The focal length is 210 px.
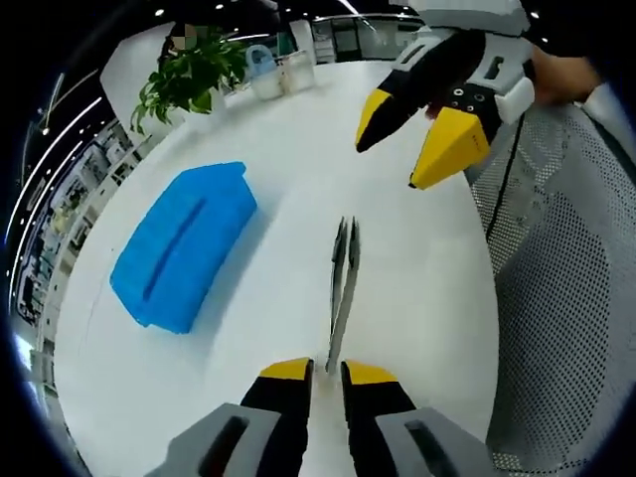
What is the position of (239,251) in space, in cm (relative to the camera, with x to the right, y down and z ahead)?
(-8.5, -0.4, 18.6)

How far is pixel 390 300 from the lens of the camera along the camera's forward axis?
0.463 feet

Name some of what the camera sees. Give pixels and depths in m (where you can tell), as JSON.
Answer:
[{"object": "metal tweezers", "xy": [343, 279], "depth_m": 0.154}, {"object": "mesh chair", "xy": [556, 258]}]

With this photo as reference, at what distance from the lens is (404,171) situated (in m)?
0.210

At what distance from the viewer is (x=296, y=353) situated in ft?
0.432

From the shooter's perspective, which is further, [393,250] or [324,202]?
[324,202]

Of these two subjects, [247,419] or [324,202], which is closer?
[247,419]

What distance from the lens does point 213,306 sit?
0.159 m

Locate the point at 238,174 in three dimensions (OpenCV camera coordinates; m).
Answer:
(-0.089, -0.080, 0.180)

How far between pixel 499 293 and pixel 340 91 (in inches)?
21.94

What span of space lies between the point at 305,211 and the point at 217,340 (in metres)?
0.142

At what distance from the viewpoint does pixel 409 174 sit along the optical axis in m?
0.206

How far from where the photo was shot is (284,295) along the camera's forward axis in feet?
0.510

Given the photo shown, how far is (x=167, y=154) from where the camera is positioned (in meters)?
0.461

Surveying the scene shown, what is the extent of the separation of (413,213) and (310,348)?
0.468ft

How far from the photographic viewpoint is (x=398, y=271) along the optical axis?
151 mm

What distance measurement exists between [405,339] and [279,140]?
32.6 centimetres

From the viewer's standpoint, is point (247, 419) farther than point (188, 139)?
No
